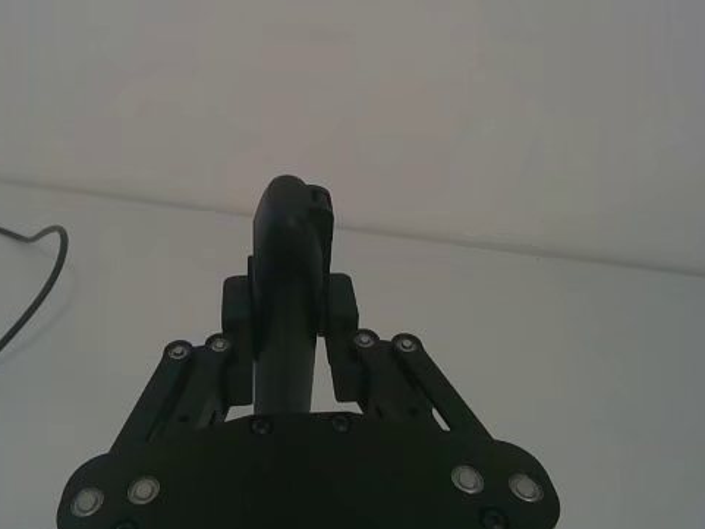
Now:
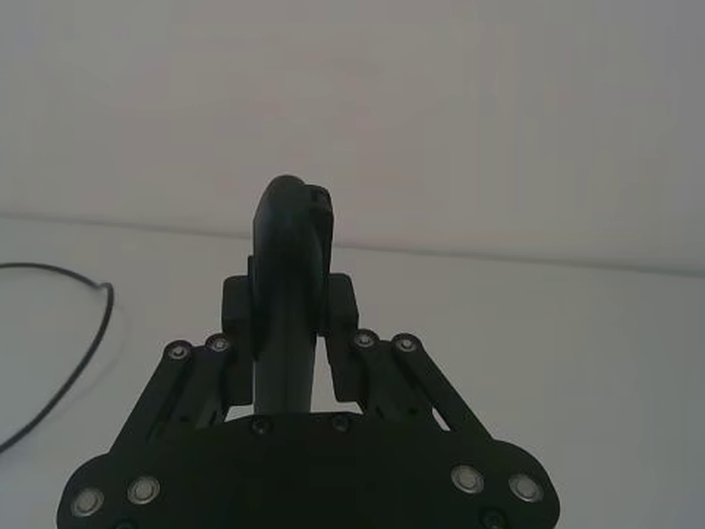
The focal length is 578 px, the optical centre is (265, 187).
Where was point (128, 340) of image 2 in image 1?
[75, 296]
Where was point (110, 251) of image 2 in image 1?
[53, 210]
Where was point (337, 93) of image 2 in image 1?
[310, 56]
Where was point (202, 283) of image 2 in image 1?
[155, 245]
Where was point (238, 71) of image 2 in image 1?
[208, 26]
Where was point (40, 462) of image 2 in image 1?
out of view
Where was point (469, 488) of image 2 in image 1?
on the gripper
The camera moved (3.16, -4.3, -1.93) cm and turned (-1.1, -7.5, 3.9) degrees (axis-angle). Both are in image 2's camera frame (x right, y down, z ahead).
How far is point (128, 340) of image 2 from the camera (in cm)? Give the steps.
Same point in image 1: (75, 296)
Lens distortion: small
Without the rotation = (75, 296) rotated by (1.1, 7.5, -3.9) degrees = (163, 291)
Disparity in y = 291 - 340 = -49 px
Pixels from centre = 291 - 187 = 104 px
Depth = (focal length * move down - pixels from centre * move ahead) / disparity = (578 * (-4.3) - 104 * (-1.93)) / (-49) = (-2485.4 - (-200.72)) / (-49) = -2284.68 / (-49) = 46.6 cm
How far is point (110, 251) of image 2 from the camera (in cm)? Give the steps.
Same point in image 1: (53, 210)
Lens distortion: small
Without the rotation = (53, 210) rotated by (1.1, 7.5, -3.9) degrees = (137, 210)
Disparity in y = 210 - 251 = -41 px
Pixels from centre = 210 - 187 = 23 px
Depth = (focal length * move down - pixels from centre * move ahead) / disparity = (578 * (-4.3) - 23 * (-1.93)) / (-41) = (-2485.4 - (-44.39)) / (-41) = -2441.01 / (-41) = 59.5 cm
